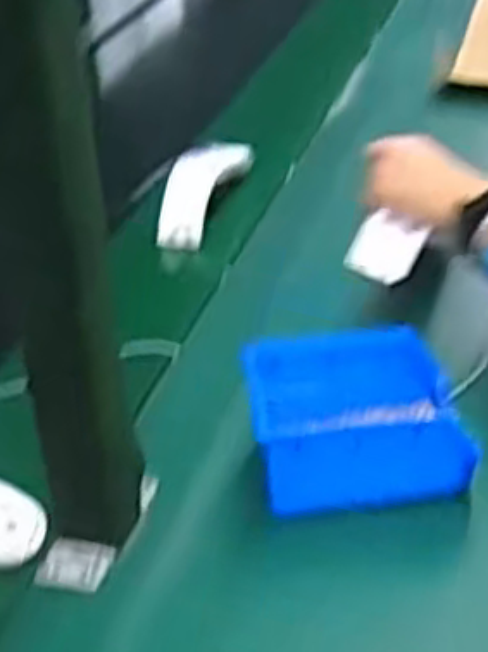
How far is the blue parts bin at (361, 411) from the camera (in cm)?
74.6
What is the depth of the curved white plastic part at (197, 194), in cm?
112.1
